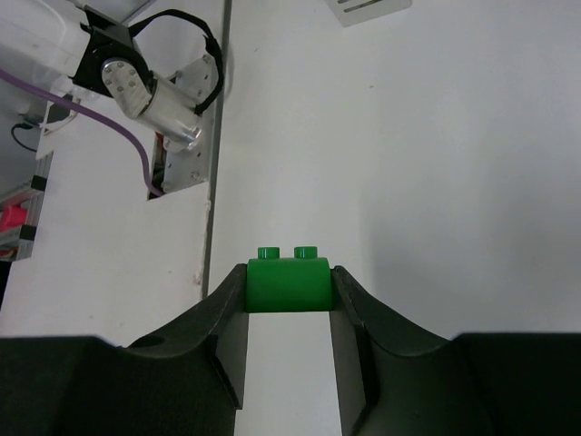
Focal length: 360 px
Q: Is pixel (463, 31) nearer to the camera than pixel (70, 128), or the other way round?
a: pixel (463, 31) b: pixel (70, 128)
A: a
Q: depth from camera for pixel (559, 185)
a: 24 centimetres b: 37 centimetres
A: a
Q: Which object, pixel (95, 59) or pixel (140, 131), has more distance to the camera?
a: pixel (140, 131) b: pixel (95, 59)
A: a
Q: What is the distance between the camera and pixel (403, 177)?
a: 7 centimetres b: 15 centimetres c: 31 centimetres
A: c
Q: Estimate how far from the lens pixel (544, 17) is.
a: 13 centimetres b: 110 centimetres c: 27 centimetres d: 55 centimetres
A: c
